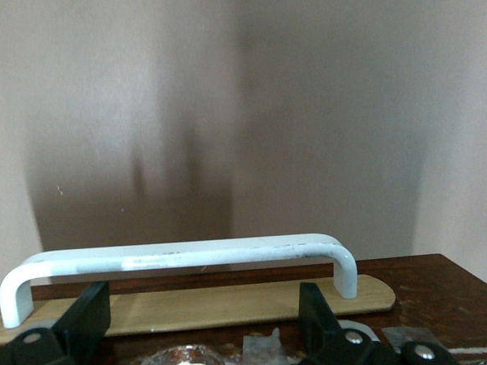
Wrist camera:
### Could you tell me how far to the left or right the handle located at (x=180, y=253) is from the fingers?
1.0 centimeters left

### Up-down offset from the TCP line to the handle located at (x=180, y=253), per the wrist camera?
2.3 centimeters up

